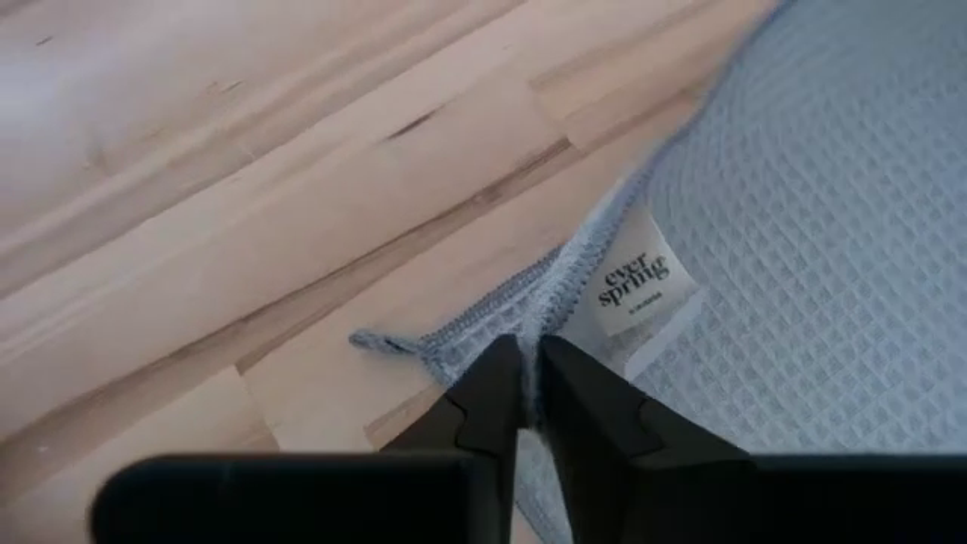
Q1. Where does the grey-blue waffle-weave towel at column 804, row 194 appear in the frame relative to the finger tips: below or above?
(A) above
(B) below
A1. A

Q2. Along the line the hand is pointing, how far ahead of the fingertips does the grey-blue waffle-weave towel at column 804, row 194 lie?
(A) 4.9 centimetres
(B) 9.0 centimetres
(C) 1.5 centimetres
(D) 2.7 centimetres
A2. B

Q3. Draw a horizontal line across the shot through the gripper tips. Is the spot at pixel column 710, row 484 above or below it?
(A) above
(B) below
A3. B

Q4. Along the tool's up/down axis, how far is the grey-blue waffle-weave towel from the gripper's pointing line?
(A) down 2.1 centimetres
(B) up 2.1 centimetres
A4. B

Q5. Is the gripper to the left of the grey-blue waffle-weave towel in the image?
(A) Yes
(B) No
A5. A

